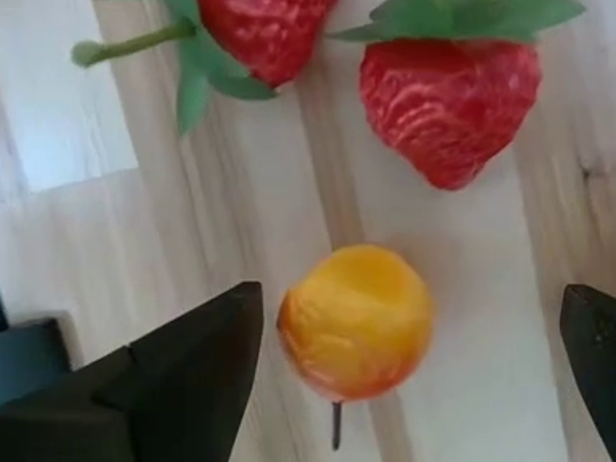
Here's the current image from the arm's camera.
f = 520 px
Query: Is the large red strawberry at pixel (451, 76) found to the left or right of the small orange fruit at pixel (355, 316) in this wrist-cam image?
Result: right
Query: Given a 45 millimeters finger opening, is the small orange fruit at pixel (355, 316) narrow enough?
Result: Yes
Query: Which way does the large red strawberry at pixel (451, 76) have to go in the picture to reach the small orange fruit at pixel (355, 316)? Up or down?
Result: down
